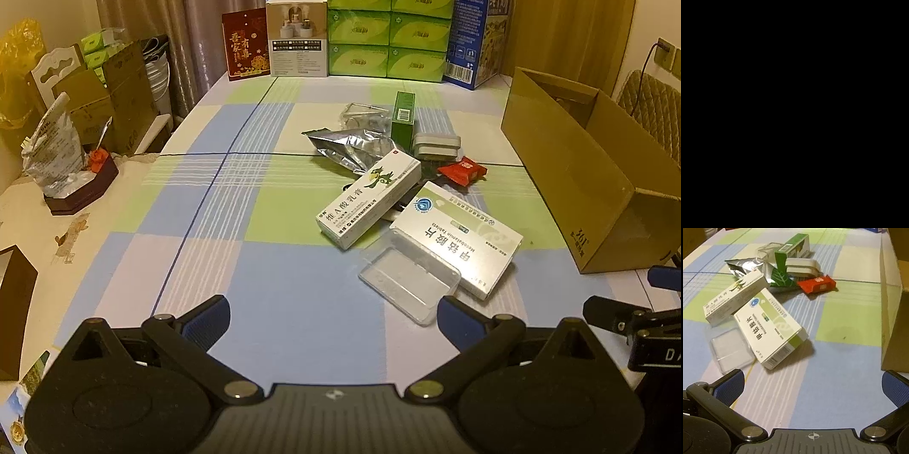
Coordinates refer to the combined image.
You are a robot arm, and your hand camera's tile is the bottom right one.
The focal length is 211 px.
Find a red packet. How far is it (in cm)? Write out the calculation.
Position in the image: (816, 283)
Edges: (801, 289), (835, 282)
Span in the image = sqrt((835 - 801)**2 + (289 - 282)**2) = 35 px
Actual span ~ 6.6 cm
Depth = focal length * actual span / span in the image = 211 * 6.6 / 35 = 39.8 cm
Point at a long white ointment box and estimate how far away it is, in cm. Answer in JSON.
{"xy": [735, 298], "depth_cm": 33.6}
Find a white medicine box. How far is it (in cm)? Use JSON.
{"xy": [773, 330], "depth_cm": 27.6}
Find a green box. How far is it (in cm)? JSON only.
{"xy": [792, 246], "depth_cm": 43.6}
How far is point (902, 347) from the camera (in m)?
0.23
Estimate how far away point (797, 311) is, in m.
0.36
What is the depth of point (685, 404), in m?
0.07
